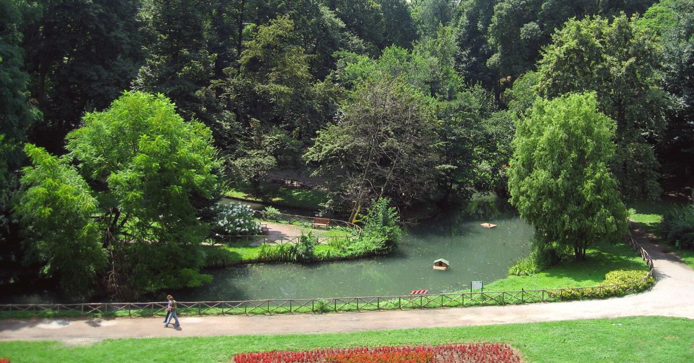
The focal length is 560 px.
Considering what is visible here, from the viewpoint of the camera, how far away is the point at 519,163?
37906 millimetres

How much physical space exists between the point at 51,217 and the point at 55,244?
1465mm

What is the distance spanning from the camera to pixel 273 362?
72.6ft

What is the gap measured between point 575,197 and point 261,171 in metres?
28.8

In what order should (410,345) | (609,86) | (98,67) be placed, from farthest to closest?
(98,67)
(609,86)
(410,345)

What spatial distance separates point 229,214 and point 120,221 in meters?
8.28

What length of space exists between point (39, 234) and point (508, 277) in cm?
2739

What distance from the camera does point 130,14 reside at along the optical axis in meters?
55.0

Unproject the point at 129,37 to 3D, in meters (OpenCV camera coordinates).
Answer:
(-21.68, -14.31, 55.72)

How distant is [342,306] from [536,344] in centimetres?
961

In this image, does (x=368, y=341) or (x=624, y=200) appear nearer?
(x=368, y=341)

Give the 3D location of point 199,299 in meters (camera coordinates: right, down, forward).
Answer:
(-8.34, 6.71, 31.73)

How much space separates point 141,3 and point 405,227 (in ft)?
129

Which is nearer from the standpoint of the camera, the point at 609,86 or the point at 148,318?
the point at 148,318

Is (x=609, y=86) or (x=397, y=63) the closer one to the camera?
(x=609, y=86)

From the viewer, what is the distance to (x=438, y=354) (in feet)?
75.7

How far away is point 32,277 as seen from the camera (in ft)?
104

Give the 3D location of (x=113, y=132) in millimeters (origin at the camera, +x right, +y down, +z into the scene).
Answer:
(-13106, -2738, 31359)

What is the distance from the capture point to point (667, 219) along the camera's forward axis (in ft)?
136

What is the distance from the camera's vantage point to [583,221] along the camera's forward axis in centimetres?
3472

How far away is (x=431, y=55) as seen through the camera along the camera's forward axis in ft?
247

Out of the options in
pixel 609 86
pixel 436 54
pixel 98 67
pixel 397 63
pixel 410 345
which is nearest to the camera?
pixel 410 345

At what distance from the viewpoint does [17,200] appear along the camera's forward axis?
29.1m
